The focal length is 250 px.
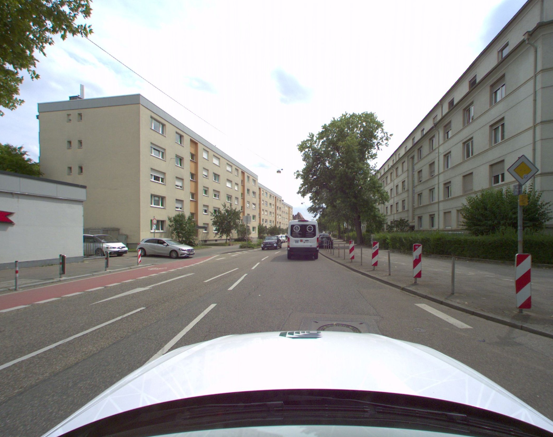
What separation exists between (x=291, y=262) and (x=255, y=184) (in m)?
50.3

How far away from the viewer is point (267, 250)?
25.5 meters

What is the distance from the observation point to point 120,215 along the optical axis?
27.7 meters

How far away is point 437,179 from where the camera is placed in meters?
27.4

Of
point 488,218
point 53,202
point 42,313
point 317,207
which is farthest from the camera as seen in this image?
point 317,207

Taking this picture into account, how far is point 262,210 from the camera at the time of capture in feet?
248

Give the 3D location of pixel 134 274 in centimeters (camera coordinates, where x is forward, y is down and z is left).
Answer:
(1137, 242, 605)

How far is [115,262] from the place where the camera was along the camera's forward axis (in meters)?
16.1

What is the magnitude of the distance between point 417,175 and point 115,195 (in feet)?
119

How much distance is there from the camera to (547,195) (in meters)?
13.7

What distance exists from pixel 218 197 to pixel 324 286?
1547 inches

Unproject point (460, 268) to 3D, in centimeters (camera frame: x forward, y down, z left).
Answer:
(988, 204, -769)

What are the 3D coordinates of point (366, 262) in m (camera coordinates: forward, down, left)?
(12.75, 2.28, -4.71)

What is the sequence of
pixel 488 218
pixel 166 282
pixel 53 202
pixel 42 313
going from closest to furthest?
pixel 42 313 < pixel 166 282 < pixel 488 218 < pixel 53 202

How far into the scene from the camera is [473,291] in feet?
19.1

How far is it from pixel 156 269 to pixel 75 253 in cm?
596

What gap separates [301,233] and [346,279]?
6.93 meters

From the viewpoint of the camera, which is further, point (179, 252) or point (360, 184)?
point (360, 184)

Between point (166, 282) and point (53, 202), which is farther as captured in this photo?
point (53, 202)

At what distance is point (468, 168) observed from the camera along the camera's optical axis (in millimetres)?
21428

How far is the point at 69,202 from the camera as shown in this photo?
15.3m

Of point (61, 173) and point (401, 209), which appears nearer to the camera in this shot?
point (61, 173)

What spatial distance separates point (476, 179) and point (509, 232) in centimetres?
1240
